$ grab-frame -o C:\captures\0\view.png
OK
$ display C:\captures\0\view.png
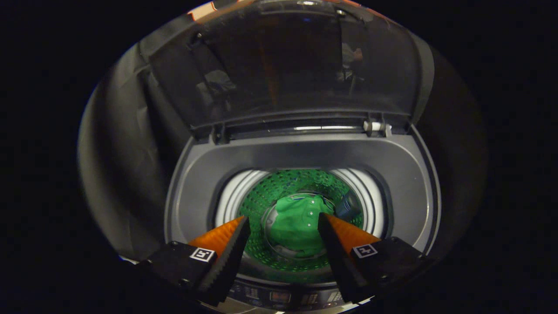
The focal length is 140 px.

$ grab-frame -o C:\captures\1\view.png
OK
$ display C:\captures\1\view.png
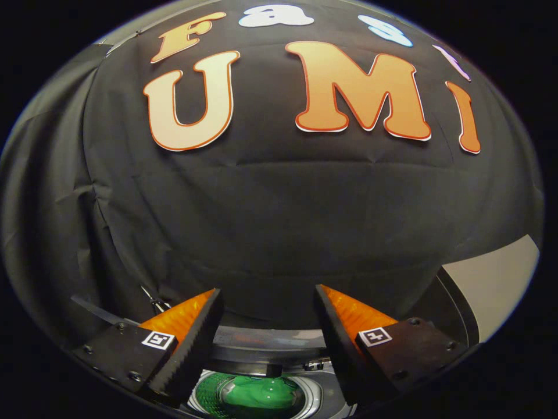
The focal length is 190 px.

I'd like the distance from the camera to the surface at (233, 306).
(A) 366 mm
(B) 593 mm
(B)
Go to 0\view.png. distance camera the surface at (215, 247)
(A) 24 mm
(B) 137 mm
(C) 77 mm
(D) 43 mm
(C)
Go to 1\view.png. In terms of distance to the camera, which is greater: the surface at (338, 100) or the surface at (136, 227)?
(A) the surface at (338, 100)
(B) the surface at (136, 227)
(B)
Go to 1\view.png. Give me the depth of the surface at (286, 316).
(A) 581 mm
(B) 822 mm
(A)
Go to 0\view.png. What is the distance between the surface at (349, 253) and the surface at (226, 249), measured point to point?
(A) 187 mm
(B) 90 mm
(B)
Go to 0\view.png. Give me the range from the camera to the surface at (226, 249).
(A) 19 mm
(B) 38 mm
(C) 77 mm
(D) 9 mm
(C)
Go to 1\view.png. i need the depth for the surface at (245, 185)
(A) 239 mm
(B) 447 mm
(B)
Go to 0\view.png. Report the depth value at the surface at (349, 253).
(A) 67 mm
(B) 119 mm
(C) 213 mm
(A)
